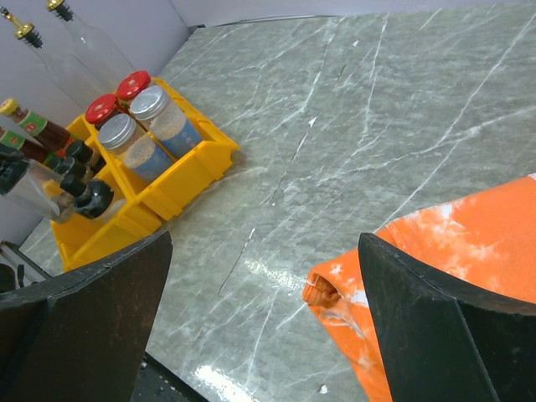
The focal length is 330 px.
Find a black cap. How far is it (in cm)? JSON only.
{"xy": [71, 184], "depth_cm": 44.8}
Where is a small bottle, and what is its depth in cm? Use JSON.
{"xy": [48, 134], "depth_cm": 62.8}
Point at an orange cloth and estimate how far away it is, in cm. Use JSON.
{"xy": [477, 238], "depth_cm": 31.6}
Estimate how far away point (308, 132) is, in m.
0.535
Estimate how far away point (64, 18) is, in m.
0.565
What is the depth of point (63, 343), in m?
0.076
